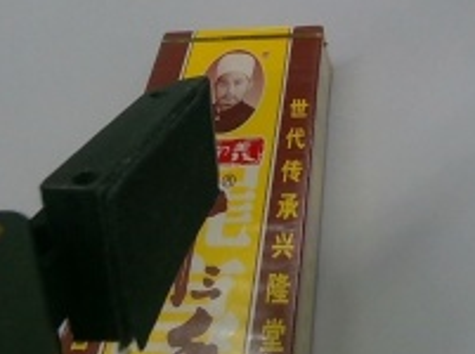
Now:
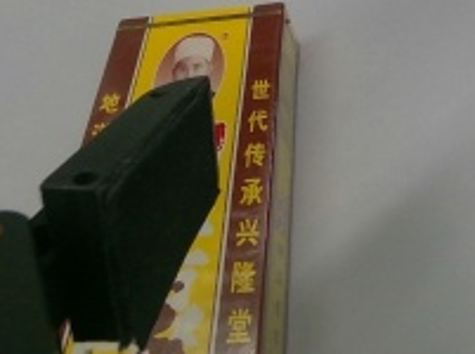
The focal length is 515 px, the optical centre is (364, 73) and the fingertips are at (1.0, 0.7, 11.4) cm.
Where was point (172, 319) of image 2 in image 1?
[208, 325]
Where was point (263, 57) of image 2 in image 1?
[302, 77]
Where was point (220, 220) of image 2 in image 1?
[257, 232]
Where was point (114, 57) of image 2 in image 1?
[158, 69]
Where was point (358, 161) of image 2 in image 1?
[385, 182]
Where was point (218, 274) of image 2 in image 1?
[254, 284]
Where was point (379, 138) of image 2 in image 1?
[406, 160]
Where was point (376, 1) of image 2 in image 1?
[407, 28]
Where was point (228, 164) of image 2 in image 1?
[265, 178]
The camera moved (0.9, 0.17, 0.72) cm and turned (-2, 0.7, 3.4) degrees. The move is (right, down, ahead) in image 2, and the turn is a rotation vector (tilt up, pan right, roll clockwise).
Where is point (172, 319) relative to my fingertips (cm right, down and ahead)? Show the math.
In image 1: (208, 325)
Lens distortion: small
With the camera's turn undone = (208, 325) rotated by (2, -0.7, -3.4) degrees = (218, 313)
Disparity in x = 218 - 172 = 46 px
Pixels from centre = 218 - 364 = -146 px
Depth = (focal length · move right - pixels from centre · move ahead) / disparity = (515 · 0.9 - (-146) · 0.72) / 46 = (463.5 - (-105.12)) / 46 = 568.62 / 46 = 12.4 cm
Right of the camera = (x - centre x) · depth / focal length = (172 - 364) · 12.4 / 515 = -4.6 cm
Down from the camera = (y - centre y) · depth / focal length = (319 - 73) · 12.4 / 515 = 5.9 cm
Offset = (right, down, depth) - fingertips = (-4.6, 5.9, 12.4) - (1.0, 0.7, 11.4) = (-5.6, 5.2, 1.0) cm
Is that point where the fingertips would close? no
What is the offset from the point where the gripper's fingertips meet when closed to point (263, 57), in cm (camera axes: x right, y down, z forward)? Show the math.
In image 1: (302, 77)
Lens distortion: small
With the camera's turn undone = (302, 77) rotated by (2, -0.7, -3.4) degrees = (295, 63)
Disparity in x = 295 - 263 = 32 px
Pixels from centre = 295 - 364 = -69 px
Depth = (focal length · move right - pixels from centre · move ahead) / disparity = (515 · 0.9 - (-69) · 0.72) / 32 = (463.5 - (-49.68)) / 32 = 513.18 / 32 = 16.0 cm
Right of the camera = (x - centre x) · depth / focal length = (263 - 364) · 16.0 / 515 = -3.1 cm
Down from the camera = (y - centre y) · depth / focal length = (57 - 73) · 16.0 / 515 = -0.5 cm
Offset = (right, down, depth) - fingertips = (-3.1, -0.5, 16.0) - (1.0, 0.7, 11.4) = (-4.1, -1.2, 4.6) cm
Is that point where the fingertips would close? no
